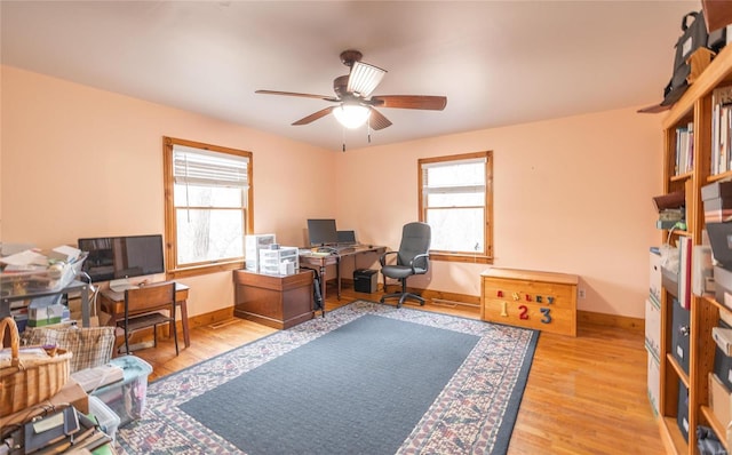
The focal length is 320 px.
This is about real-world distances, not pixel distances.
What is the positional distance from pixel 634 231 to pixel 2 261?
18.0 ft

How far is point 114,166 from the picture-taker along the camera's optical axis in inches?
119

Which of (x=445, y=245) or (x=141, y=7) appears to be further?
(x=445, y=245)

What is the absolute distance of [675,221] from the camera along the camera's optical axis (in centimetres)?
182

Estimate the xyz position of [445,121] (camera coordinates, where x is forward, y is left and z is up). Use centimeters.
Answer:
(392, -98, 130)

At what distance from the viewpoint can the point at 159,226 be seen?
3338mm

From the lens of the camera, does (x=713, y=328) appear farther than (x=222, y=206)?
No

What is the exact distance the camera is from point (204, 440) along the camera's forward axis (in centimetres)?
181

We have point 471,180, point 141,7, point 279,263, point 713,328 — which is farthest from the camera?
point 471,180

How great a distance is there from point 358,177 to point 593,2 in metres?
4.02

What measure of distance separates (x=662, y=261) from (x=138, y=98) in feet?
14.4

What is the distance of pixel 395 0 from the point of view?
170 centimetres

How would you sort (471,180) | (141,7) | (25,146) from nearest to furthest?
(141,7), (25,146), (471,180)

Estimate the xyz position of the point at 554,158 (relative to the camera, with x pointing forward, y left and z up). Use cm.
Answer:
(387, -228, 84)

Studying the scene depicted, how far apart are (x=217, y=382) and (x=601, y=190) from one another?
4308mm

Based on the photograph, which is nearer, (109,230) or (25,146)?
(25,146)

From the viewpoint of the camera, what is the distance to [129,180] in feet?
10.2

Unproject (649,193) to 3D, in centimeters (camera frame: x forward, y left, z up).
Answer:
(341, -303, 36)

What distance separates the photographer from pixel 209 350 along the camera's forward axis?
3.03 metres

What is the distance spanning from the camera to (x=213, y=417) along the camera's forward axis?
2.02 m

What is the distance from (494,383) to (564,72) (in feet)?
8.28

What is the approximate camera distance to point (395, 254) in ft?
16.9

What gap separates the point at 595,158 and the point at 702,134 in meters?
2.55
